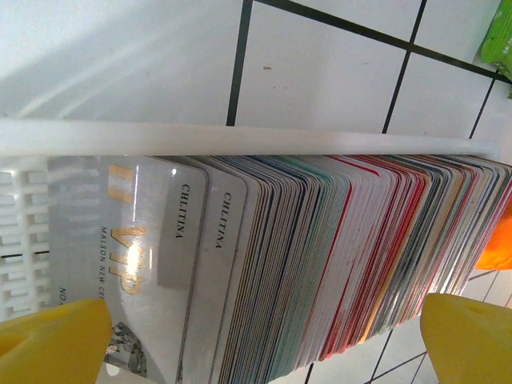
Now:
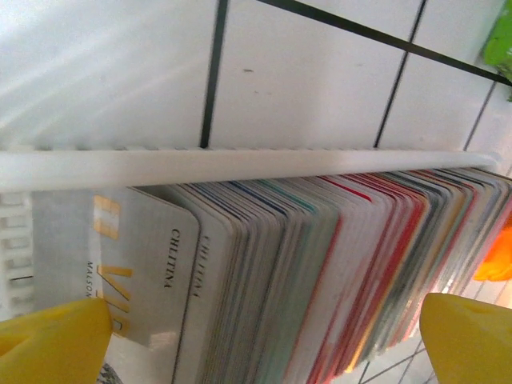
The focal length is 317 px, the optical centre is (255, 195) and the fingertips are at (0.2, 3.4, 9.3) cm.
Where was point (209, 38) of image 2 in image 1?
[235, 40]
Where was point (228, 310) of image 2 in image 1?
[253, 262]
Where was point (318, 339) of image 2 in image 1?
[333, 304]
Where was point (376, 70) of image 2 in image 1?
[381, 69]
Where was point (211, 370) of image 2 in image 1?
[238, 319]
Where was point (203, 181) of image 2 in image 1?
[224, 154]
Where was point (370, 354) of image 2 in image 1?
[381, 327]
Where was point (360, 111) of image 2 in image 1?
[367, 105]
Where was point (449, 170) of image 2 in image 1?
[450, 156]
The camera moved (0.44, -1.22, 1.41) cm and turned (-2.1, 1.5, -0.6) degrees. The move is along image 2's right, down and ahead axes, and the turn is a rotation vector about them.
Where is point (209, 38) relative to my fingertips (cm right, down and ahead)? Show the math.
In image 1: (235, 40)
Lens distortion: small
Without the rotation = (235, 40) rotated by (2.1, -1.5, 0.6) degrees = (228, 25)
Shift in x = 228 - 209 = 19 px
Pixels from centre = 228 - 255 = -27 px
Depth = (focal length * move right - pixels from centre * move ahead) / shift = (317 * 0.44 - (-27) * 1.41) / 19 = (139.48 - (-38.07)) / 19 = 177.55 / 19 = 9.3 cm
Right of the camera = (x - centre x) * depth / focal length = (209 - 255) * 9.3 / 317 = -1.3 cm
Down from the camera = (y - centre y) * depth / focal length = (38 - 195) * 9.3 / 317 = -4.6 cm
From the fingertips = (right, down, depth) - fingertips = (-1.3, -4.6, 9.3) - (0.2, 3.4, 9.3) = (-1.5, -8.0, 0.0) cm
Is that point where the fingertips would close? no
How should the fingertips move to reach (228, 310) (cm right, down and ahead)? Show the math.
In image 1: (253, 262)
Lens distortion: small
Without the rotation = (253, 262) rotated by (2.1, -1.5, 0.6) degrees = (244, 250)
Shift in y = 250 - 310 = -60 px
Pixels from centre = 250 - 195 = 55 px
Depth = (focal length * move down - pixels from centre * move ahead) / shift = (317 * (-1.22) - 55 * 1.41) / (-60) = (-386.74 - 77.55) / (-60) = -464.29 / (-60) = 7.7 cm
Right of the camera = (x - centre x) * depth / focal length = (228 - 255) * 7.7 / 317 = -0.7 cm
Down from the camera = (y - centre y) * depth / focal length = (310 - 195) * 7.7 / 317 = 2.8 cm
From the fingertips = (right, down, depth) - fingertips = (-0.7, 2.8, 7.7) - (0.2, 3.4, 9.3) = (-0.9, -0.6, -1.6) cm
Is that point where the fingertips would close? maybe
